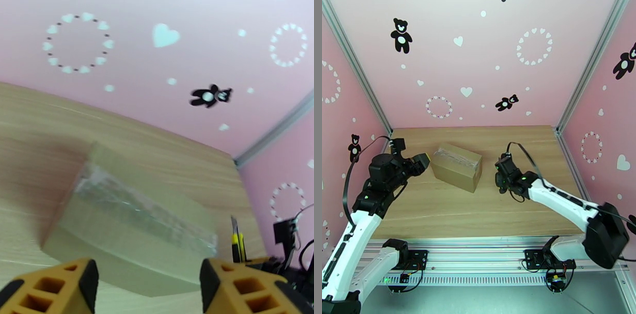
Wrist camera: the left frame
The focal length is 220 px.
### What is the distance between the knife at (x=238, y=242) and the box at (x=134, y=231), measured point to point?
about 25.6 centimetres

### What's the extra depth of the spot at (x=236, y=157) beyond the spot at (x=172, y=65)?
about 44.4 centimetres

### Need depth of the box at (x=134, y=231) from the camera.
about 24.2 centimetres

### The knife at (x=238, y=242): less than 20 centimetres from camera?
nope

### please estimate depth for the spot at (x=4, y=81)
about 43.3 centimetres

### The spot at (x=4, y=81) is how far from the spot at (x=172, y=65)?
about 45.9 centimetres

